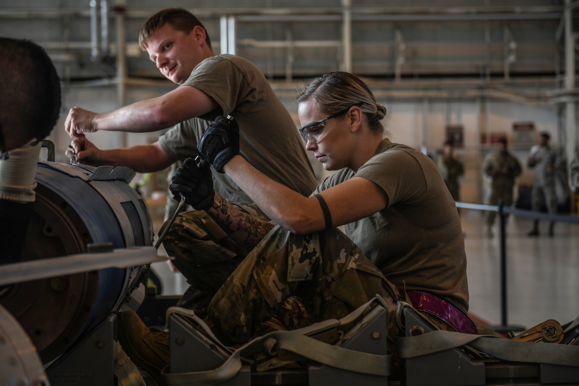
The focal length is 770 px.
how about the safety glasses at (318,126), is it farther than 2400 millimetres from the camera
No.
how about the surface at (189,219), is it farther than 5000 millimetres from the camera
No.
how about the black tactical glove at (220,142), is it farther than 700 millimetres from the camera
Yes.
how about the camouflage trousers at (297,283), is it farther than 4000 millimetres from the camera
No.
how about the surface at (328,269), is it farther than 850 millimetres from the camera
Yes.
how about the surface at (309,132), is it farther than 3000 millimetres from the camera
No.
